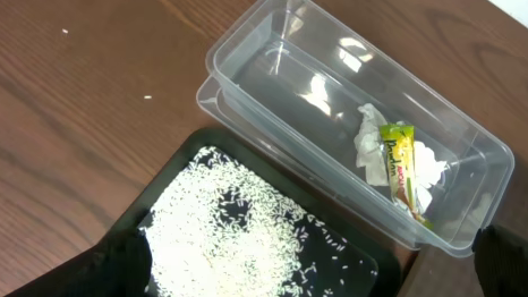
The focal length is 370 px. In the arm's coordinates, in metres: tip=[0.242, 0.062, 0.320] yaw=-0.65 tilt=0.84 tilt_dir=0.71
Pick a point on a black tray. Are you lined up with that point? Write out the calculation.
Black tray: at (381, 285)
Where the gripper would land if lowered straight down: (236, 252)
Offset right in the image ≈ 0.162 m
Offset up in the image ≈ -0.033 m
Image right, in the arm's axes = (cos(yaw), sin(yaw)) = (cos(-0.65), sin(-0.65)) = (0.796, -0.605)
Image up, in the arm's axes = (-sin(yaw), cos(yaw)) = (0.605, 0.796)
Move = offset right × image right + offset up × image up = 0.162 × (0.796, -0.605) + (-0.033) × (0.605, 0.796) = (0.109, -0.124) m
Goal = tip + move = (0.242, 0.062) + (0.109, -0.124) = (0.351, -0.062) m
Distance to move = √(0.109² + (-0.124)²) = 0.165 m
Lined up (within 0.02 m)? 0.165 ≥ 0.02, so no
